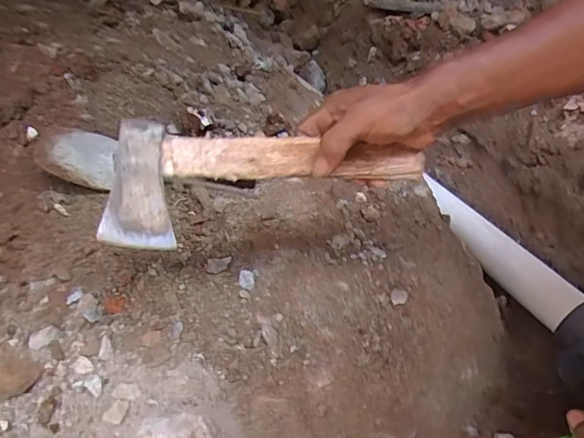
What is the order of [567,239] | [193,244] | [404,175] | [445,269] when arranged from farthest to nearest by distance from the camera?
[567,239] > [445,269] > [193,244] > [404,175]

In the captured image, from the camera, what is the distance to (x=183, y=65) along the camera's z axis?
76.5cm

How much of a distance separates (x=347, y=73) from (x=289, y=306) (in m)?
1.027

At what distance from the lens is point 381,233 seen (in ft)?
2.217

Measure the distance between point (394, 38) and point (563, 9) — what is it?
39.68 inches

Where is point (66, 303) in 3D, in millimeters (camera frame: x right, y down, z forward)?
(-241, 90, 492)

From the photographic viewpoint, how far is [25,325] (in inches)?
18.78

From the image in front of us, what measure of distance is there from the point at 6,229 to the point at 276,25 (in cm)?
131.6

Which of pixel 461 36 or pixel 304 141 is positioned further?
pixel 461 36

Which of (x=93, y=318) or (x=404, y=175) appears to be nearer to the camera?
(x=404, y=175)

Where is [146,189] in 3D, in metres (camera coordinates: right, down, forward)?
(-0.114, -0.023, 0.361)

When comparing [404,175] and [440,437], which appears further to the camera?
[440,437]

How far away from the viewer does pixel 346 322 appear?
57.3 cm

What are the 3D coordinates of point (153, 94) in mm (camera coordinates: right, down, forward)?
(-205, -184, 681)

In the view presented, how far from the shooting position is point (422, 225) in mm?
714

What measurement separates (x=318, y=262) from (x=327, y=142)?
10.12 inches

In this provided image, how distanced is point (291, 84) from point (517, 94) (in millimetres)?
606

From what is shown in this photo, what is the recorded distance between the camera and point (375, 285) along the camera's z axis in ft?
2.029

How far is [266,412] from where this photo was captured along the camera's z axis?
1.553 feet

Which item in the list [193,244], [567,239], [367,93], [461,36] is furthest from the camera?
[461,36]

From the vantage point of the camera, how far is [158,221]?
0.358 metres

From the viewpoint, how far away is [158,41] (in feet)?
2.634

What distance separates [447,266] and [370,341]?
18.3 centimetres
